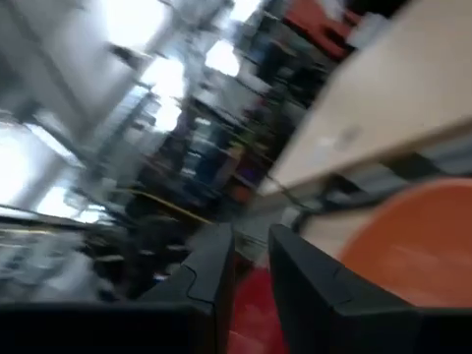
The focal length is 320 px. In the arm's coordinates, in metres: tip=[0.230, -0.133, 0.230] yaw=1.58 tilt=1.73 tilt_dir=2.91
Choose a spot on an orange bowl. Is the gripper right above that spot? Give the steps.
Orange bowl: at (436, 247)
Where the gripper would land: below the picture
Gap right in the picture ≈ 0.060 m
Gap up in the picture ≈ 0.169 m
Picture right, in the arm's axes = (cos(yaw), sin(yaw)) = (cos(1.58), sin(1.58)) = (-0.009, 1.000)
Picture up, in the arm's axes = (-sin(yaw), cos(yaw)) = (-1.000, -0.009)
Move = gap right · picture right + gap up · picture up = 0.060 · (-0.009, 1.000) + 0.169 · (-1.000, -0.009) = (-0.170, 0.058) m
New position = tip + move = (0.230, -0.133) + (-0.170, 0.058) = (0.060, -0.075) m
Length of the move = √((-0.170)² + 0.058²) = 0.180 m
Lined up (within 0.02 m)? 0.180 ≥ 0.02, so no
